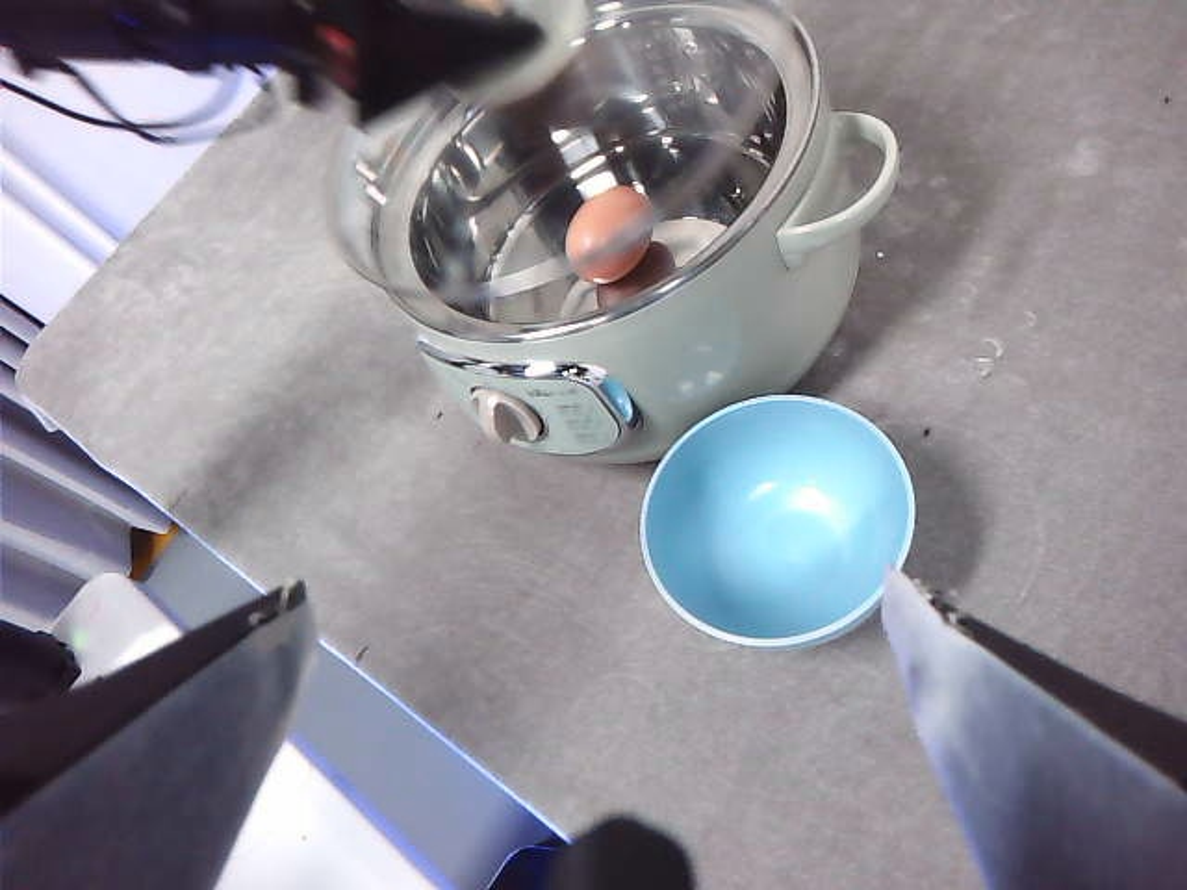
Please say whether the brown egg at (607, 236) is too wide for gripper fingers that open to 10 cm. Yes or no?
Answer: No.
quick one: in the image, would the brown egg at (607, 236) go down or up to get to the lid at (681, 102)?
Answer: Up.
